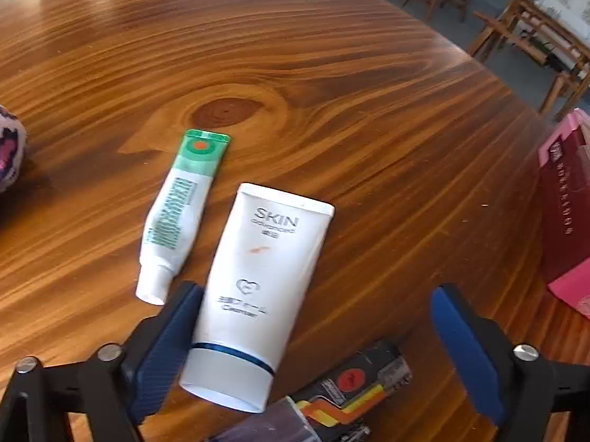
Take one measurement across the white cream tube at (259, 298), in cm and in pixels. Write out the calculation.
True size ~ 3.2 cm
Opposite edges: (207, 281), (297, 312)
Size in the image = sqrt((297 - 207)**2 + (312 - 281)**2) = 95 px
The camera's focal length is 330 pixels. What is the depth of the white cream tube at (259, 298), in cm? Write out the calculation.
Depth = focal length * true size / size in the image = 330 * 3.2 / 95 = 11.1 cm
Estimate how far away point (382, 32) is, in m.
0.33
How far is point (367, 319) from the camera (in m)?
0.13
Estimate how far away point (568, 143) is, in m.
0.21
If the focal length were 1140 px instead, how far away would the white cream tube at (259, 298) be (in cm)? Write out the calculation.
Depth = focal length * true size / size in the image = 1140 * 3.2 / 95 = 38.4 cm
